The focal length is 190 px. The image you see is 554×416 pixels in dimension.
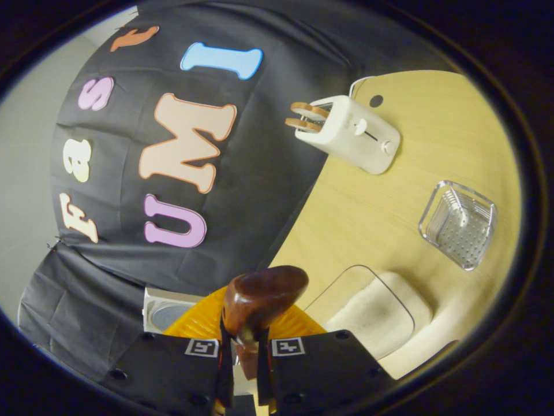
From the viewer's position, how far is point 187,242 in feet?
2.355

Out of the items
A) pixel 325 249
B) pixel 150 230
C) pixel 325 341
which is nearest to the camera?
pixel 325 341

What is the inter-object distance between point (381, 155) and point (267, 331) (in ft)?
1.248

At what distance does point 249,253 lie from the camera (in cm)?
81.7

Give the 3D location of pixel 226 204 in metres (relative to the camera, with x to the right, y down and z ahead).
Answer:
(-0.195, -0.017, 0.701)

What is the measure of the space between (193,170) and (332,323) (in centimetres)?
68.2

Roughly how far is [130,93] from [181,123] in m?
0.325

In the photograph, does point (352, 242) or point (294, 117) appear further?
point (294, 117)

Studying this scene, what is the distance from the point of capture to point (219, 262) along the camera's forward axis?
0.780 m

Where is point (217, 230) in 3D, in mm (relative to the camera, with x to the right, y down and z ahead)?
(-246, 106, 743)

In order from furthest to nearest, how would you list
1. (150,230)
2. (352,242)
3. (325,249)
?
(150,230) → (325,249) → (352,242)

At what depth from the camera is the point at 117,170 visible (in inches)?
20.92

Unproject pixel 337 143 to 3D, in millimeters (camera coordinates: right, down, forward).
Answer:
(117, -135, 317)

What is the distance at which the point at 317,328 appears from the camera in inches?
3.11

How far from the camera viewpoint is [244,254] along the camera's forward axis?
812mm

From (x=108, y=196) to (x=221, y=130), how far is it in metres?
0.594

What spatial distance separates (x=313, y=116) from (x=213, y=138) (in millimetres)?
367

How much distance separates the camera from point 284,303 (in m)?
0.064

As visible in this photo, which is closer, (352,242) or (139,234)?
(352,242)

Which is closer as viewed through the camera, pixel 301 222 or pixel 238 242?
pixel 301 222

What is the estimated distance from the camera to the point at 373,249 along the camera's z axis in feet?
1.108

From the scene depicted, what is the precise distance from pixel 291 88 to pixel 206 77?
314 millimetres

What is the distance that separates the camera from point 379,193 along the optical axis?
36.8 centimetres
